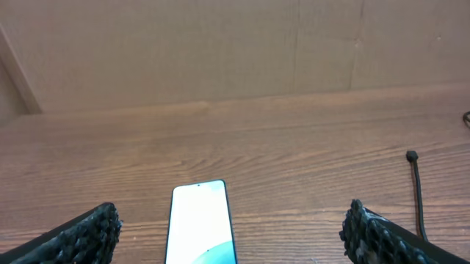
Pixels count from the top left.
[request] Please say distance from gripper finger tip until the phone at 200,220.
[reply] 209 millimeters.
